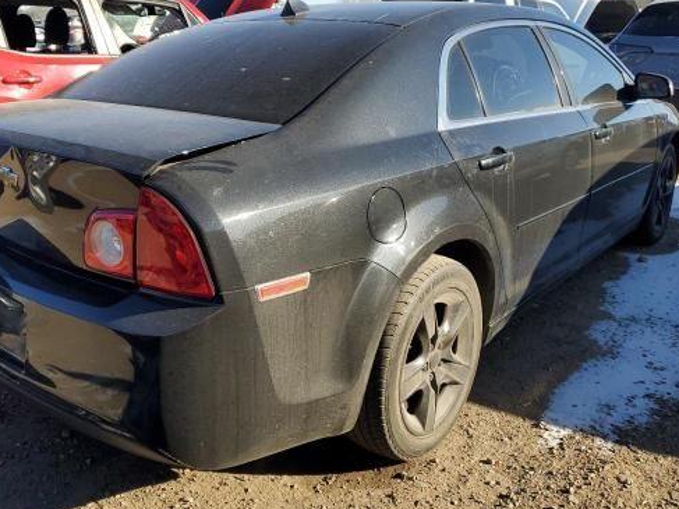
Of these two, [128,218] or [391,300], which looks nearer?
[128,218]

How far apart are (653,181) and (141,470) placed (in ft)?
11.8

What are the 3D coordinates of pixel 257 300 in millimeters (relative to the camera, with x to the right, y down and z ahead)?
(-214, 119, 1878)

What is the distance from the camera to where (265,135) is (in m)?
2.07

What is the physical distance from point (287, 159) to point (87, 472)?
1.32 meters

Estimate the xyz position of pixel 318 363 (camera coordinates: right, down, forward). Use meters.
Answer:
(-0.06, 0.31, 2.08)

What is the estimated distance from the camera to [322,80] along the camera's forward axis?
2370mm

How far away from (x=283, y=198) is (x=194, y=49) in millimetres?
1257

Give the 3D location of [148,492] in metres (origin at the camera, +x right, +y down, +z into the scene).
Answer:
(-0.63, 0.79, 2.39)

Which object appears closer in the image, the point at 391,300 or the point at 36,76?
the point at 391,300

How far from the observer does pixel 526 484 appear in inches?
99.2

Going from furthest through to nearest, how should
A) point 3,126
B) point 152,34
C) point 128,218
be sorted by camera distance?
point 152,34
point 3,126
point 128,218

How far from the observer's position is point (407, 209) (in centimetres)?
230

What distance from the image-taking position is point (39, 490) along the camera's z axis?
237 cm

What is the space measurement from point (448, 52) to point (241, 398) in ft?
5.02

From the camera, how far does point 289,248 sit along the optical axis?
1.94 metres

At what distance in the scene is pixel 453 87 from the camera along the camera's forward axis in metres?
2.70

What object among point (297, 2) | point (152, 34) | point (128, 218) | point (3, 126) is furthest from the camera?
point (152, 34)

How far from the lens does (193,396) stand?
6.09 feet

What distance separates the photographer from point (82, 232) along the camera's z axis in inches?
76.1

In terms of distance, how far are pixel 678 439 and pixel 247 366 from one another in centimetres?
180

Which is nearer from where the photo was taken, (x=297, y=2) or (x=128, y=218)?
(x=128, y=218)

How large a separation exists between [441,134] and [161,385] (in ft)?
4.31
